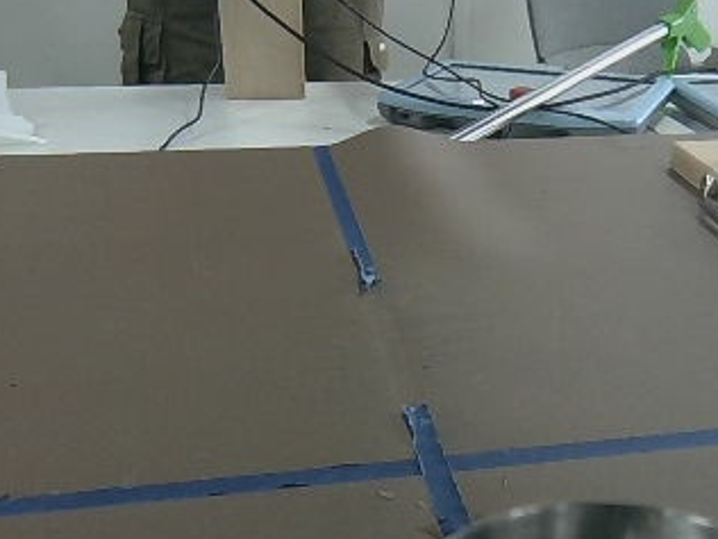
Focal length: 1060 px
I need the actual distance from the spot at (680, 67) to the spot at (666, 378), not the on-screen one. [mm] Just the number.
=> 1005
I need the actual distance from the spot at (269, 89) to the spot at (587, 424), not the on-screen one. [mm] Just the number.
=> 987
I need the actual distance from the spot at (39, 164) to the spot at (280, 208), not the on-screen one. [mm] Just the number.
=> 174
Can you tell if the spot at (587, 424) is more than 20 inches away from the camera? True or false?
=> False
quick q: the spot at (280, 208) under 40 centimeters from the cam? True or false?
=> False
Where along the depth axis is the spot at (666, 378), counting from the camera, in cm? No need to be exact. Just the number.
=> 40
